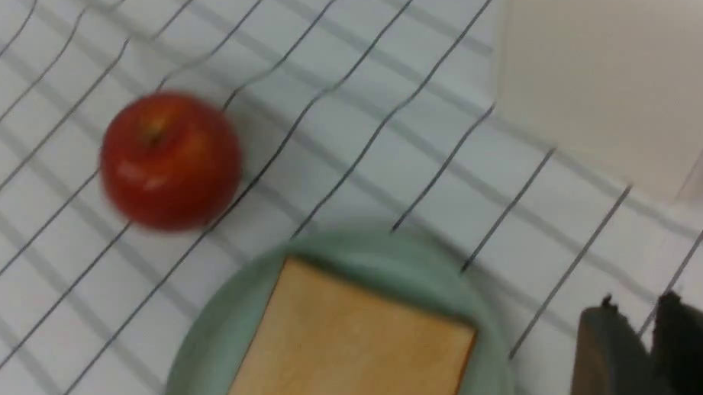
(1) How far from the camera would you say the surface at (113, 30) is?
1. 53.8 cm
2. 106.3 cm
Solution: 1
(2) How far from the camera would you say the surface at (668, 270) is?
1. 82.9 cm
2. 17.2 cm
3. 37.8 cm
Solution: 3
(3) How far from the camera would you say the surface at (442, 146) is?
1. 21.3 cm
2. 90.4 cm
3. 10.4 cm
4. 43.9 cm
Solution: 4
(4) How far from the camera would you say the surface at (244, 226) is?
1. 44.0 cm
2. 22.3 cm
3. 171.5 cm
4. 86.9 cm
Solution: 1
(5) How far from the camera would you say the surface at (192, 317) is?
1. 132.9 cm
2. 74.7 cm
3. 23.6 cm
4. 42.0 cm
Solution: 4
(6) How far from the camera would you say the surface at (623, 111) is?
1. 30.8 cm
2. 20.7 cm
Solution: 1
